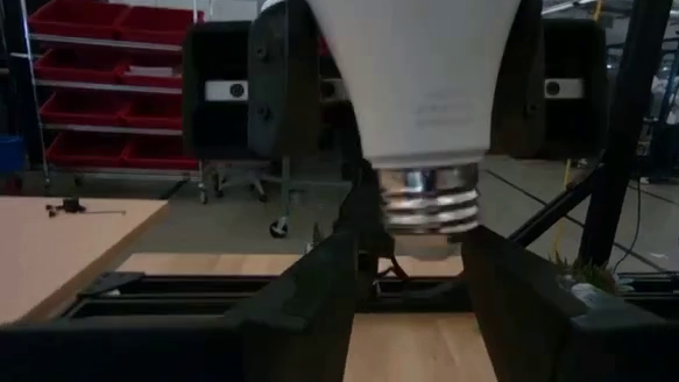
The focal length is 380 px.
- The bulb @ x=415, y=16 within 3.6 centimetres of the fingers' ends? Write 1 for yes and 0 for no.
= 0
